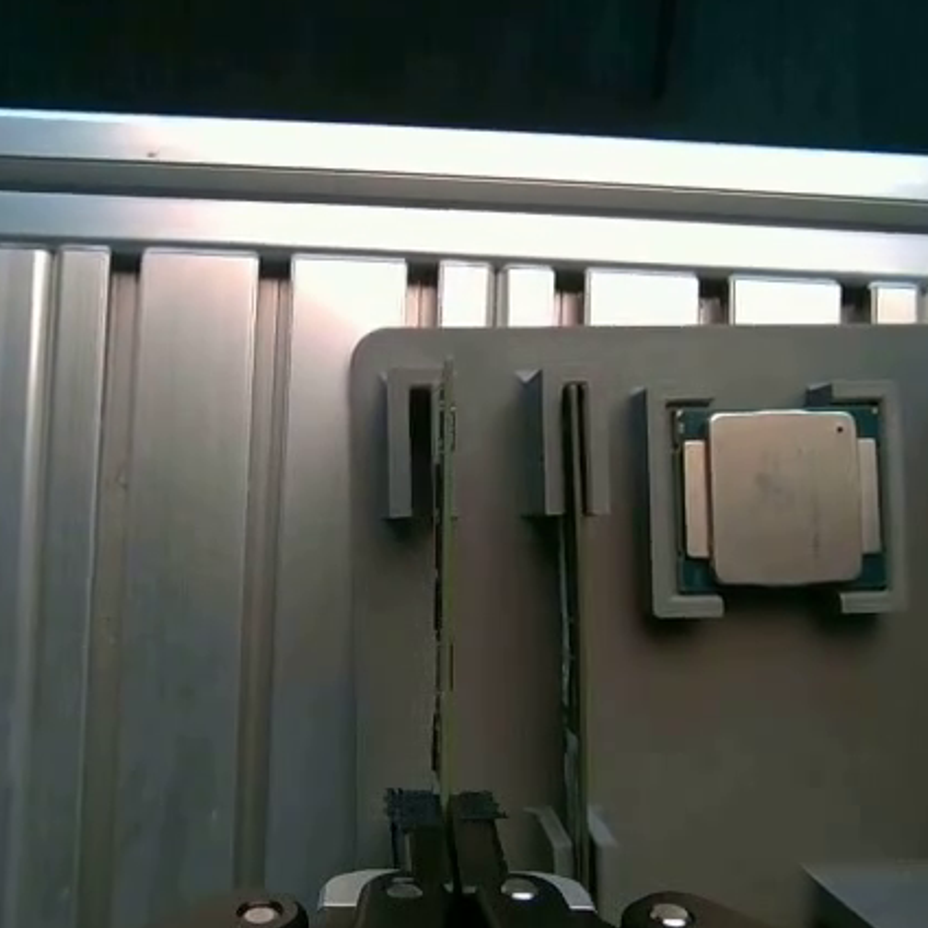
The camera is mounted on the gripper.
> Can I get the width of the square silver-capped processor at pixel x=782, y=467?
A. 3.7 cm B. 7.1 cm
A. 3.7 cm
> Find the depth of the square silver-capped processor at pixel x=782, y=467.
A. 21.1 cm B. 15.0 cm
A. 21.1 cm
